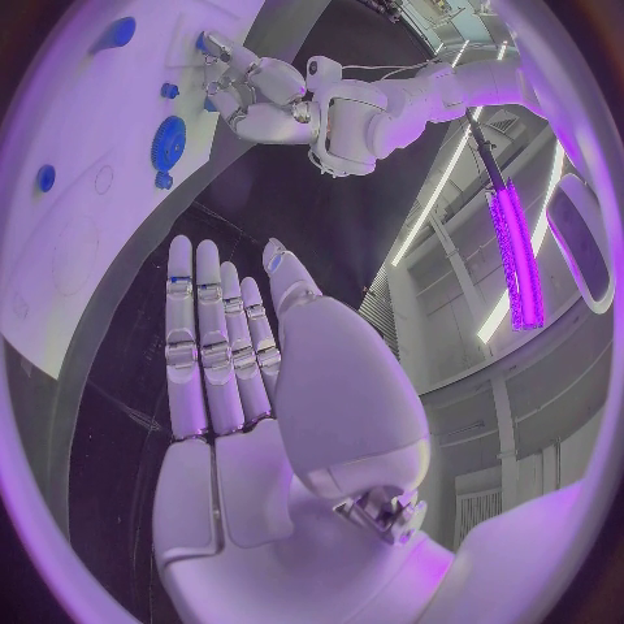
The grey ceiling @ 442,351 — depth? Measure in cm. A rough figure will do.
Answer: 197 cm.
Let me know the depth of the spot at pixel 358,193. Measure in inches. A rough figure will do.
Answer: 37 in.
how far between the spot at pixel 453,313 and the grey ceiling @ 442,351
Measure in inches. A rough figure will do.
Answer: 19 in.
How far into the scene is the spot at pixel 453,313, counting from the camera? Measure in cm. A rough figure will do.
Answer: 203 cm.
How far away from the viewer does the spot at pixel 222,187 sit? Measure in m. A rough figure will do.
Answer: 0.73 m.
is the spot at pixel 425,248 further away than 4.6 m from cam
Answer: No.
